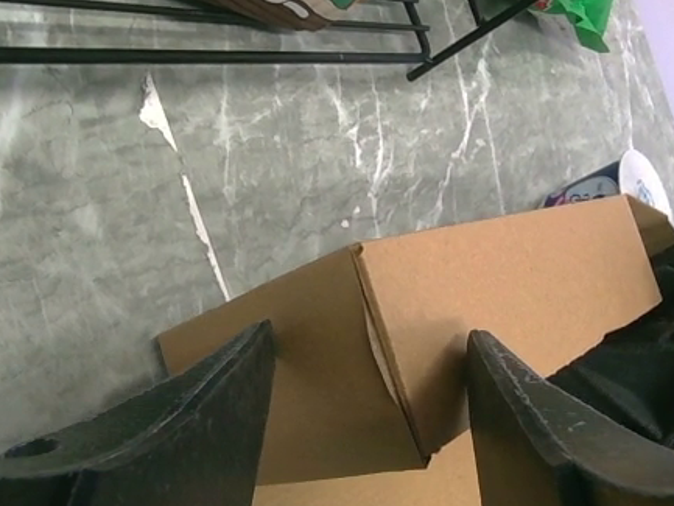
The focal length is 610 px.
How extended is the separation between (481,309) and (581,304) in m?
0.059

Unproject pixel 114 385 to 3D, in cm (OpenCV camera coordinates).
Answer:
(-6.7, 4.0, 19.1)

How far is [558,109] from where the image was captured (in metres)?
0.443

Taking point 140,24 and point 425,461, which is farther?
point 140,24

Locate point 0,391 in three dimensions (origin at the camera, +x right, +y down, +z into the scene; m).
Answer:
(-0.091, 0.038, 0.172)

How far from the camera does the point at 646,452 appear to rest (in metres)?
0.072

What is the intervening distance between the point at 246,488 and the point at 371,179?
0.616 feet

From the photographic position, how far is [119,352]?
19.4 cm

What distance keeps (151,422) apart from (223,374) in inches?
0.91

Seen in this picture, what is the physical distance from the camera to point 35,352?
180 mm

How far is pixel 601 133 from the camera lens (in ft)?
1.598

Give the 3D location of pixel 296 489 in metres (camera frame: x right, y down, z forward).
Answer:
(-0.014, 0.084, 0.215)

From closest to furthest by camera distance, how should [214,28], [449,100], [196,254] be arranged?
[196,254] < [214,28] < [449,100]

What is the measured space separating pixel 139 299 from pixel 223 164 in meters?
0.063

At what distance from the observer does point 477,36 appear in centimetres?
29.5

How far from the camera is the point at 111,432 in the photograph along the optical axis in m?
0.085

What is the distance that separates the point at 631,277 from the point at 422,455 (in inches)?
5.72

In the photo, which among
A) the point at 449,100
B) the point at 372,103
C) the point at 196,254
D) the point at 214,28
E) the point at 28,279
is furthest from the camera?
the point at 449,100

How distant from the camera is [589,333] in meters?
0.195

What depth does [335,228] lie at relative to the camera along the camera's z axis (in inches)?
10.51

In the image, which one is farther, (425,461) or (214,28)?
(214,28)

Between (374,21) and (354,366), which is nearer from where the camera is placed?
(354,366)

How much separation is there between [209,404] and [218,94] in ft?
0.561
